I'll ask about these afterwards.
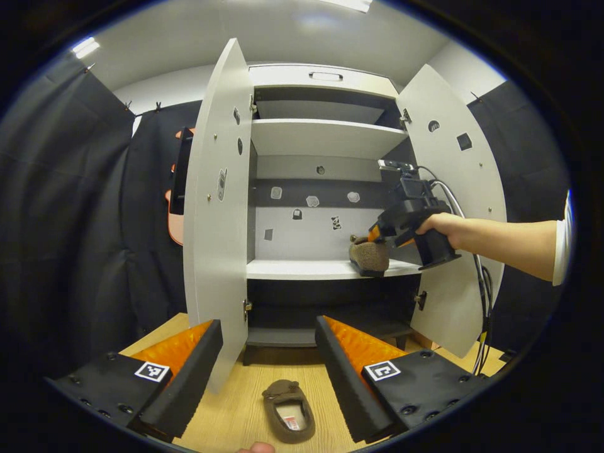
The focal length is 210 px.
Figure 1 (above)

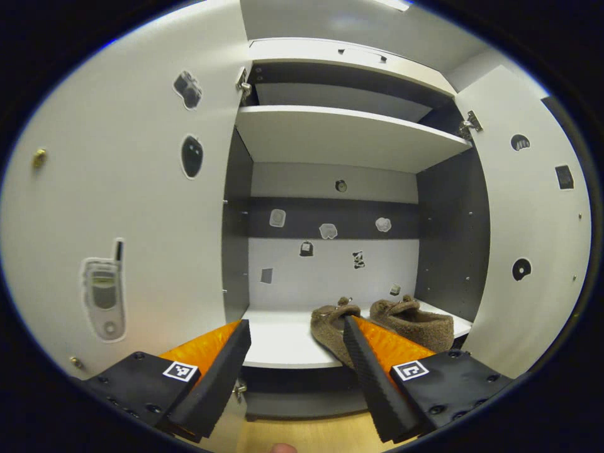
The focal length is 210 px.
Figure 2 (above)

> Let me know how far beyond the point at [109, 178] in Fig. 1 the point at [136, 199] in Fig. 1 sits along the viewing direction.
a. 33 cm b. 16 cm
b.
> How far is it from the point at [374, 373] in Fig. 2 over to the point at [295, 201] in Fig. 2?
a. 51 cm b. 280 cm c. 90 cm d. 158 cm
a.
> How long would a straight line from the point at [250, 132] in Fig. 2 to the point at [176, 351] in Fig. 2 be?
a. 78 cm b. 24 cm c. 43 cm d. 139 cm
c.
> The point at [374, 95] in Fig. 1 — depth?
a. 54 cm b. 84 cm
a.
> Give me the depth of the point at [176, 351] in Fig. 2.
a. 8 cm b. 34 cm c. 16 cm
a.
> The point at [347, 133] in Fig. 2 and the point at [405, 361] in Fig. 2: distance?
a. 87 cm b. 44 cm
b.
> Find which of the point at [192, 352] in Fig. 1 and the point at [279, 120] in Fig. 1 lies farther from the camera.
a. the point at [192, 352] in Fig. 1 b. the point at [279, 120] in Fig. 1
b.
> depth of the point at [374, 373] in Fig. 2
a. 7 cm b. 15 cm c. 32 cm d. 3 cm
a.
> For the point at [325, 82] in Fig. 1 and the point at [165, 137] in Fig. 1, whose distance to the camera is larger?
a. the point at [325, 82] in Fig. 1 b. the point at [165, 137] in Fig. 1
b.
